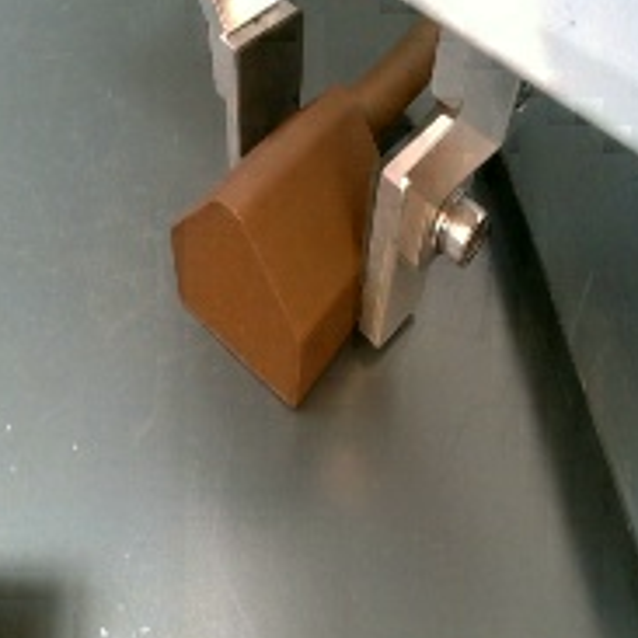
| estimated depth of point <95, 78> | 185mm. |
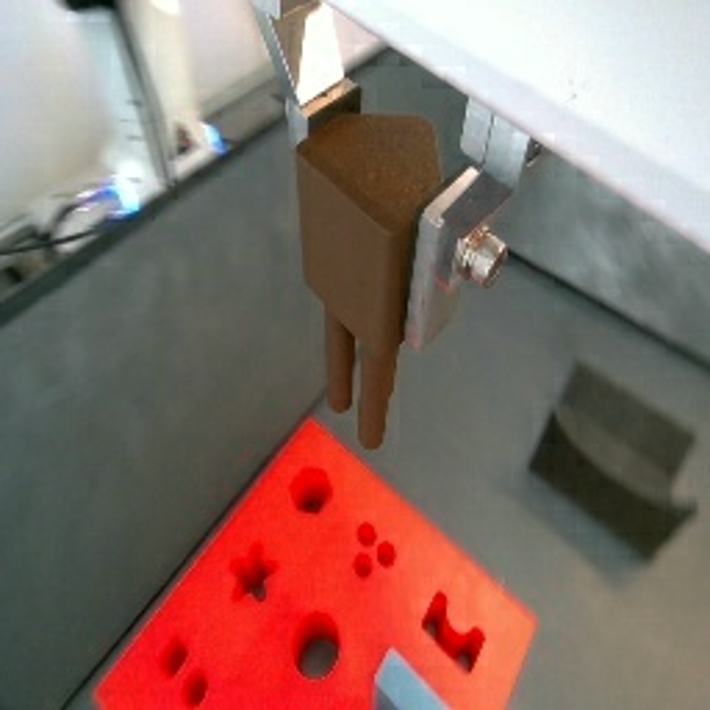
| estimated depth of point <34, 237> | 663mm. |
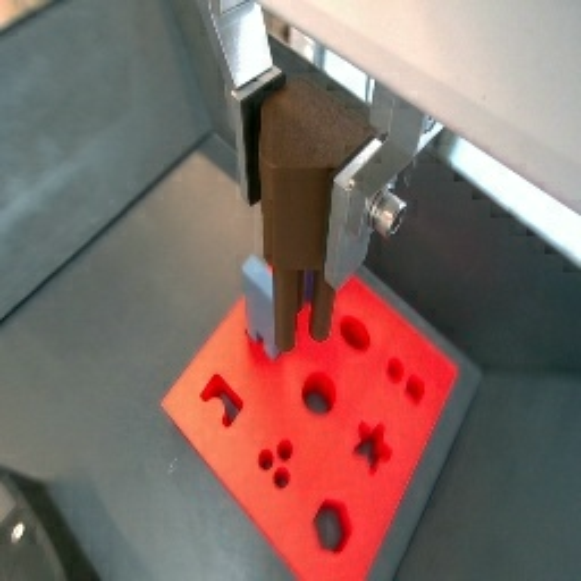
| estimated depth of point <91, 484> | 383mm. |
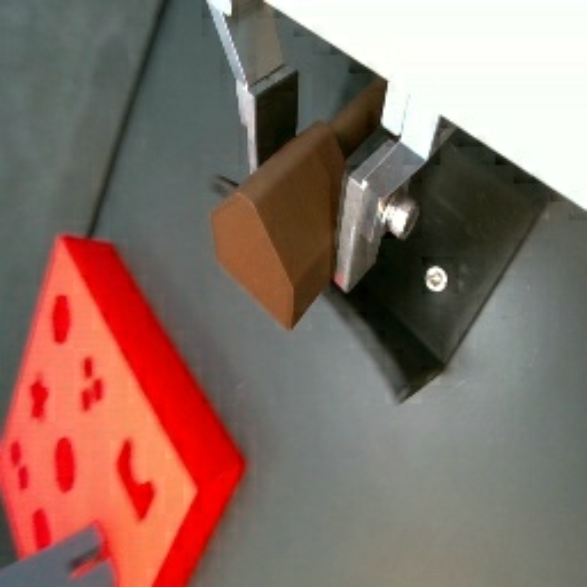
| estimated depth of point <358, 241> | 122mm. |
